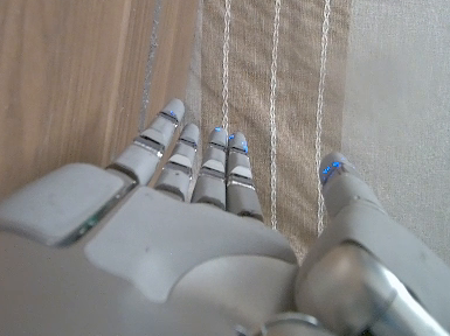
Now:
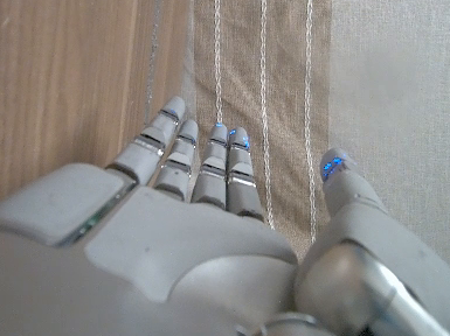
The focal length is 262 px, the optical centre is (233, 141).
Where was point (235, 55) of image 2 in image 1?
[245, 57]
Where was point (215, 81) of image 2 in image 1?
[222, 84]
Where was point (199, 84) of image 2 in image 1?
[205, 87]
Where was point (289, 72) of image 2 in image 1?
[301, 78]
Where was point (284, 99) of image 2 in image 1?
[295, 107]
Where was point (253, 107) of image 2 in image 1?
[261, 114]
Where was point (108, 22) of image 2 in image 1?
[89, 16]
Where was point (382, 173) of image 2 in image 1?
[398, 191]
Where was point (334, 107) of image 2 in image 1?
[349, 118]
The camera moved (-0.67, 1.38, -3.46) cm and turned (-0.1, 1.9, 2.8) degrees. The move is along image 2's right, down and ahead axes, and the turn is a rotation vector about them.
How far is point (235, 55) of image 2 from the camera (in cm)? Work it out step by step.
Match in image 1: (245, 57)
Lens distortion: small, but non-square pixels can throw off triangulation
Estimated depth ≈ 60.2 cm
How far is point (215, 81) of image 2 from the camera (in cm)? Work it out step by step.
Match in image 1: (222, 84)
Lens distortion: small
Corrected for the turn = (222, 84) rotated by (0.1, -1.9, -2.8) degrees = (210, 84)
Shift in x = 210 - 215 = -5 px, too small to triangulate
Estimated depth ≈ 60.1 cm
